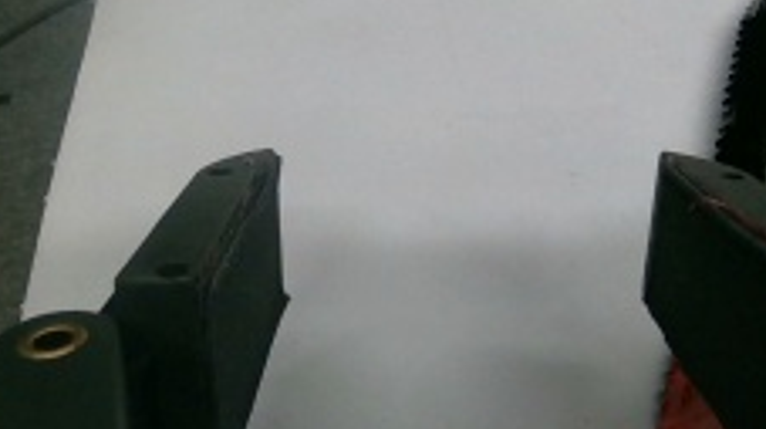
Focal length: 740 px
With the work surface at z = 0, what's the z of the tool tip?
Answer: around 1.7 cm
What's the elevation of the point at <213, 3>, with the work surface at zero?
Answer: around 0.0 cm
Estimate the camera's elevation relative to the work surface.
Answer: around 11.3 cm
